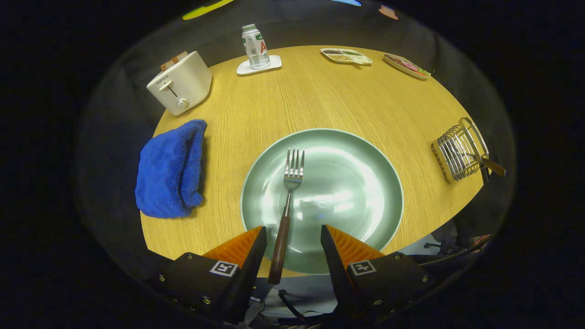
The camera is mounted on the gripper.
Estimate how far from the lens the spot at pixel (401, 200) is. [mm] 152 millimeters
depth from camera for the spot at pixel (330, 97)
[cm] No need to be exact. 26 centimeters
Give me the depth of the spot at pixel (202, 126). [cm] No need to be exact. 20 centimeters
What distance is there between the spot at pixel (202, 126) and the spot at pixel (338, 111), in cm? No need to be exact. 24 centimeters
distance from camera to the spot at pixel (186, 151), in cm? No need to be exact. 16 centimeters
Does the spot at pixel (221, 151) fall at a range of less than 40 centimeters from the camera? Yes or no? Yes
